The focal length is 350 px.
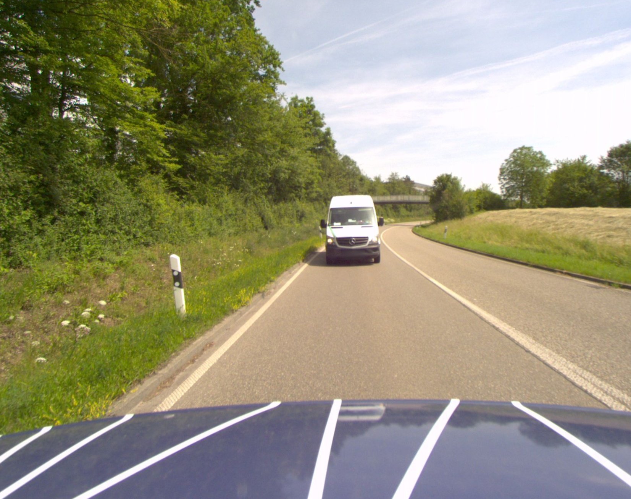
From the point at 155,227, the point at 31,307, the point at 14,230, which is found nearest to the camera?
the point at 31,307

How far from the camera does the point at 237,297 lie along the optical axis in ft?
23.4

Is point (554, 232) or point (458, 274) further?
point (554, 232)

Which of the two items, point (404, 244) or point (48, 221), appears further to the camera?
point (404, 244)

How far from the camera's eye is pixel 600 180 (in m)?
49.7

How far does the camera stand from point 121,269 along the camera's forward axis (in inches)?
317

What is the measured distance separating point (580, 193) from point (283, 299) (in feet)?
221

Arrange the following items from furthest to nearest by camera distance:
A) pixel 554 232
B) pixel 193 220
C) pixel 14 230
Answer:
pixel 554 232 > pixel 193 220 > pixel 14 230

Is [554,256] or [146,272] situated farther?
[554,256]

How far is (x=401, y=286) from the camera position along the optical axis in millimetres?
8477

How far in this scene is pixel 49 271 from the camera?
687 cm

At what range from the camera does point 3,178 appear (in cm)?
659

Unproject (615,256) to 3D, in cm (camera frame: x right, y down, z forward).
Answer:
(907, 20, 989)

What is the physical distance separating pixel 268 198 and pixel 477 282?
800 inches

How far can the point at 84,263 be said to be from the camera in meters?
7.46

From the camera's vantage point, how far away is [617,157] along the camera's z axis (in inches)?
1822

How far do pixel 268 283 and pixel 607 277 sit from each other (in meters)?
8.22

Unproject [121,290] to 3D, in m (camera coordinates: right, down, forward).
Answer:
(-3.88, 0.80, 7.41)

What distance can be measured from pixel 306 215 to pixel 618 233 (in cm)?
2313

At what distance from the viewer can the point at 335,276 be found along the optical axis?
1045cm

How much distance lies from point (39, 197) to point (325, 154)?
148 feet

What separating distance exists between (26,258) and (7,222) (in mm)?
688

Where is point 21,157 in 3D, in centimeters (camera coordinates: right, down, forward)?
(-557, -178, 694)
